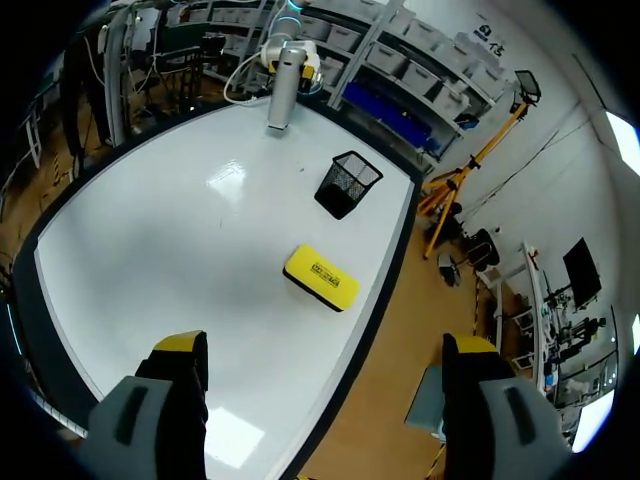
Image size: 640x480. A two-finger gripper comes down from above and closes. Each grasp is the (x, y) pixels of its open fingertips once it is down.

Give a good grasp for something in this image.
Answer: [[328, 165], [365, 198]]

